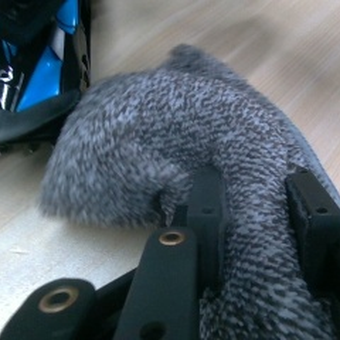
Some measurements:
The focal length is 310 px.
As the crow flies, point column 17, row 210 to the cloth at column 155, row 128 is 3 inches.
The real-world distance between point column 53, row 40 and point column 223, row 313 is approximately 5 inches.
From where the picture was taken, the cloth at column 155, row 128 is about 4 inches away.
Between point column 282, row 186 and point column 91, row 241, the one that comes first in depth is point column 282, row 186.
